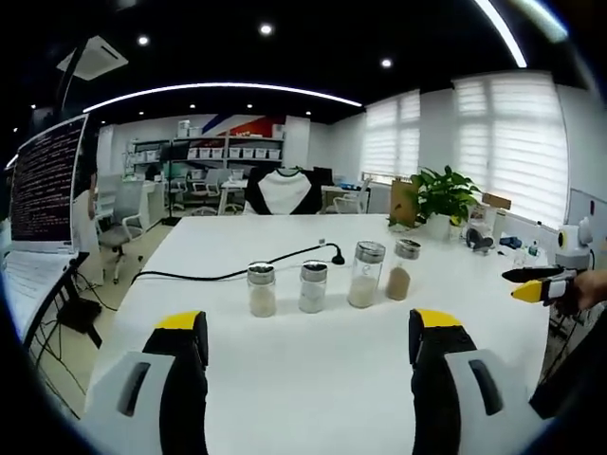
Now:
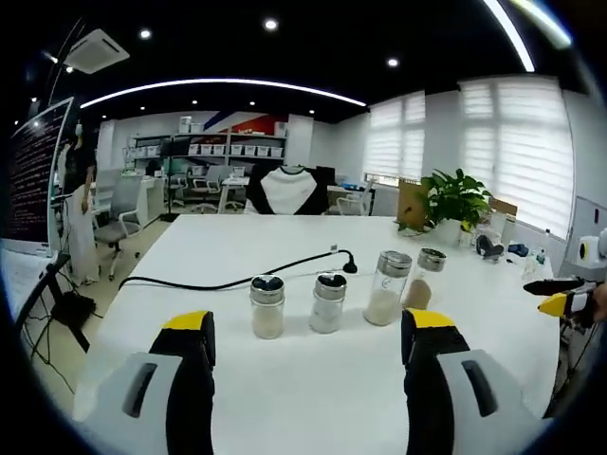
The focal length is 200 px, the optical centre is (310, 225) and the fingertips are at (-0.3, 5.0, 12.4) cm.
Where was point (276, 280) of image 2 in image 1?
[269, 265]
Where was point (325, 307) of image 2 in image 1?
[310, 289]
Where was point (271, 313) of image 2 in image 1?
[265, 294]
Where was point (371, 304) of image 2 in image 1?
[352, 288]
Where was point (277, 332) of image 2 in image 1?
[271, 311]
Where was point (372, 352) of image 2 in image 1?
[354, 331]
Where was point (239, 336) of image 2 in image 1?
[237, 315]
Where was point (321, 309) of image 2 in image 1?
[306, 291]
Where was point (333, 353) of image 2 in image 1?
[317, 328]
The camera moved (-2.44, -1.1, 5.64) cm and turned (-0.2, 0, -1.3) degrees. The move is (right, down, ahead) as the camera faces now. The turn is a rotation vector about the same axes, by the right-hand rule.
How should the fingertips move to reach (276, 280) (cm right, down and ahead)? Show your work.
Match in image 1: (269, 265)
Lens distortion: small
Corrected for the turn = (269, 265) rotated by (0.2, 0, 1.3) degrees = (268, 263)
Disparity in y = 263 - 280 = -17 px
Pixels from centre = 263 - 225 = 38 px
Depth = (focal length * move down - pixels from centre * move ahead) / disparity = (200 * (-1.1) - 38 * 5.64) / (-17) = (-220 - 214.32) / (-17) = -434.32 / (-17) = 25.5 cm
Right of the camera ~ -4.5 cm
Down from the camera ~ 7.3 cm
From the fingertips = (right, down, depth) - fingertips = (-4.5, 7.3, 25.5) - (-0.3, 5.0, 12.4) = (-4.2, 2.3, 13.1) cm
Is that point where the fingertips would close? no
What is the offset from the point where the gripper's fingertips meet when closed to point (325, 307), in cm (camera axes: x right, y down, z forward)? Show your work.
Match in image 1: (310, 289)
Lens distortion: too large to triangulate
Depth by eye ~ 26.6 cm
Right of the camera ~ 2.2 cm
Down from the camera ~ 11.7 cm
From the fingertips = (right, down, depth) - fingertips = (2.2, 11.7, 26.6) - (-0.3, 5.0, 12.4) = (2.5, 6.7, 14.2) cm
Is that point where the fingertips would close? no
